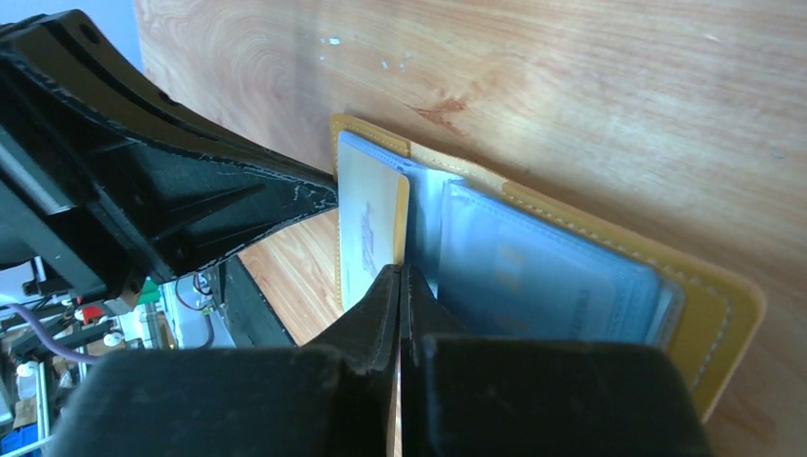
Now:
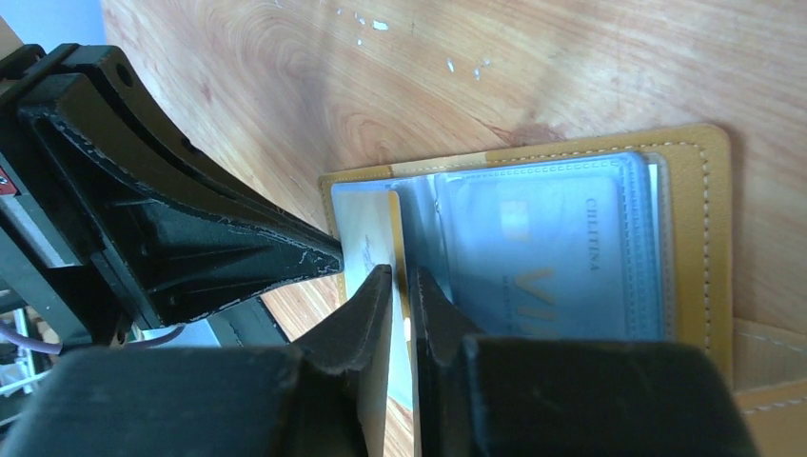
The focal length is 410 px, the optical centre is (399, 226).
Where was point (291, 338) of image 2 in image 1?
[296, 340]
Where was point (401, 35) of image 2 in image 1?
[348, 46]
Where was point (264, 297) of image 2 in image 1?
[270, 300]
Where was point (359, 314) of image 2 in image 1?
on the gripper
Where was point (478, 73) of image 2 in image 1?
[402, 66]
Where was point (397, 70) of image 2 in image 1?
[348, 76]
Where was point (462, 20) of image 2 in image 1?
[387, 25]
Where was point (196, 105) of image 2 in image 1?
hidden
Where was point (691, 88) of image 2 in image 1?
[540, 46]
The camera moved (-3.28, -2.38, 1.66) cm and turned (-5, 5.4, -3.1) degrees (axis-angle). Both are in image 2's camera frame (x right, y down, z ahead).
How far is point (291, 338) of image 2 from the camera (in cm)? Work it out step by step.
Match in image 1: (296, 340)
Lens distortion: small
Corrected for the turn = (296, 340) rotated by (5, -5.4, 3.1) degrees = (251, 298)
Shift in x = 251 - 291 = -40 px
Pixels from centre = 251 - 399 = -148 px
Depth = (focal length × move right - pixels from centre × move ahead) / shift = (410 × (-3.28) - (-148) × 1.66) / (-40) = (-1344.8 - (-245.68)) / (-40) = -1099.12 / (-40) = 27.5 cm
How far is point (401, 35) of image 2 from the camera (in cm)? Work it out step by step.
Match in image 1: (348, 46)
Lens distortion: small
Corrected for the turn = (348, 46) rotated by (5, -5.4, 3.1) degrees = (316, -6)
Shift in x = 316 - 401 = -85 px
Pixels from centre = 316 - 399 = -83 px
Depth = (focal length × move right - pixels from centre × move ahead) / shift = (410 × (-3.28) - (-83) × 1.66) / (-85) = (-1344.8 - (-137.78)) / (-85) = -1207.02 / (-85) = 14.2 cm
